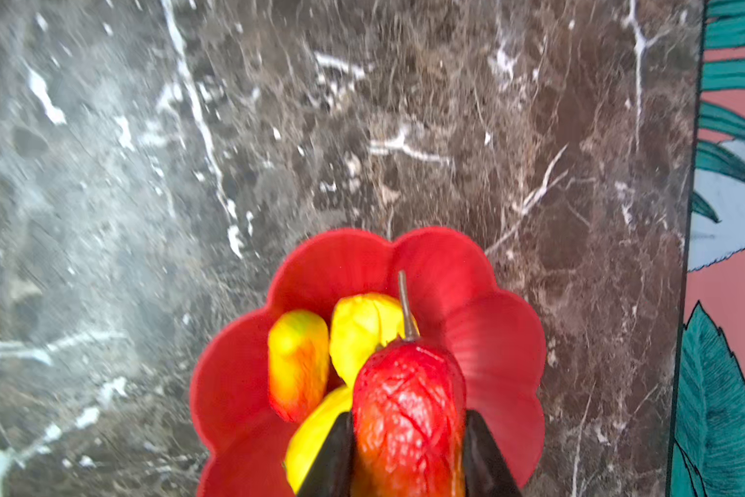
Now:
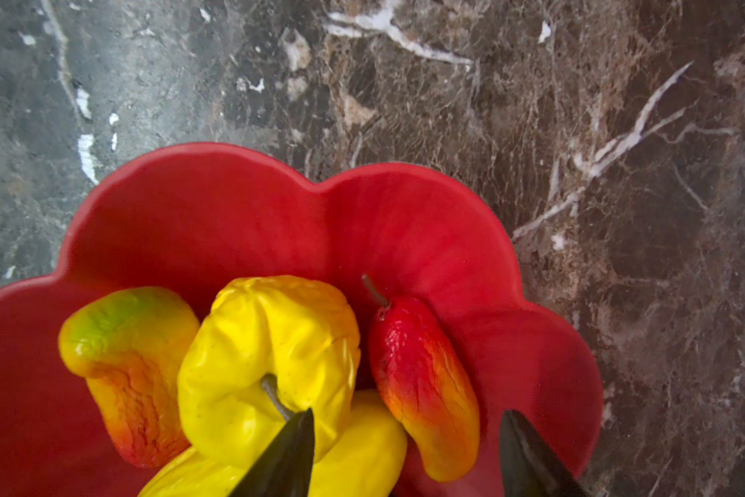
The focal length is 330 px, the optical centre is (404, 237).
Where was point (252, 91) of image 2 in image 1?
[329, 190]
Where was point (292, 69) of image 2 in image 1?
[351, 175]
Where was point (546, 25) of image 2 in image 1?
[487, 134]
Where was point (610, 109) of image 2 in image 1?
[528, 175]
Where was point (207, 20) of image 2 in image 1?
[302, 154]
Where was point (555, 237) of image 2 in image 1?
[508, 252]
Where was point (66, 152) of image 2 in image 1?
[221, 239]
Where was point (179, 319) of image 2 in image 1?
[321, 323]
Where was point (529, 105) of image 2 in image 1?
[484, 179]
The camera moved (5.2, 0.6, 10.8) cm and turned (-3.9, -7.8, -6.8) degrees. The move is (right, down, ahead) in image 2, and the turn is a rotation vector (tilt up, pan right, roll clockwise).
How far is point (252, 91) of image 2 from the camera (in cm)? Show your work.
Same point in image 1: (329, 190)
Lens distortion: small, but non-square pixels can throw off triangulation
Depth ≈ 15.2 cm
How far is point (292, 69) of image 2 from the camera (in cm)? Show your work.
Same point in image 1: (351, 175)
Lens distortion: small, but non-square pixels can throw off triangulation
Depth ≈ 15.3 cm
